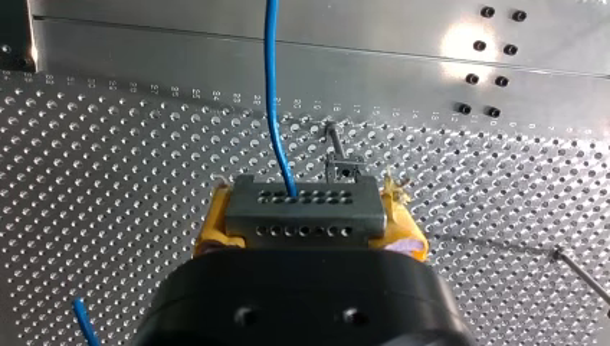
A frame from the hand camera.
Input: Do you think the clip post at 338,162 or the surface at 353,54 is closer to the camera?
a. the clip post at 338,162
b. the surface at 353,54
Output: a
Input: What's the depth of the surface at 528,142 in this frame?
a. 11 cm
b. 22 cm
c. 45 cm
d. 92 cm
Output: c
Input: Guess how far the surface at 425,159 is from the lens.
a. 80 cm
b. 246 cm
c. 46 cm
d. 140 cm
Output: c
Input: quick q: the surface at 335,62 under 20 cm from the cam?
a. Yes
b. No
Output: b
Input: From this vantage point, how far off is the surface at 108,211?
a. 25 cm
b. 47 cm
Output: b
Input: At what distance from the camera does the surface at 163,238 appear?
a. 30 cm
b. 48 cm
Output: b
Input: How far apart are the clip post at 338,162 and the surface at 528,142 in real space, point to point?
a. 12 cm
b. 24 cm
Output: b
